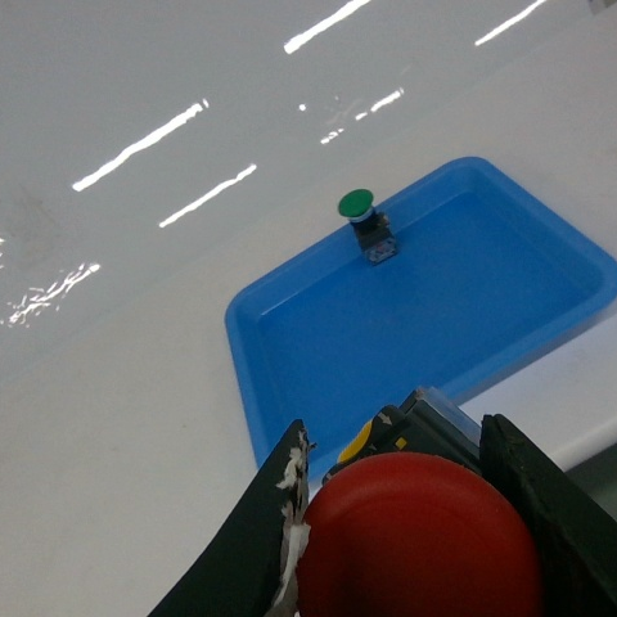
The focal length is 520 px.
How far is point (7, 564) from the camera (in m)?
0.526
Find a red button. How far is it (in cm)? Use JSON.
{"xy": [419, 540], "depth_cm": 7.3}
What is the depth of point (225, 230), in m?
0.736
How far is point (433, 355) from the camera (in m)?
0.447
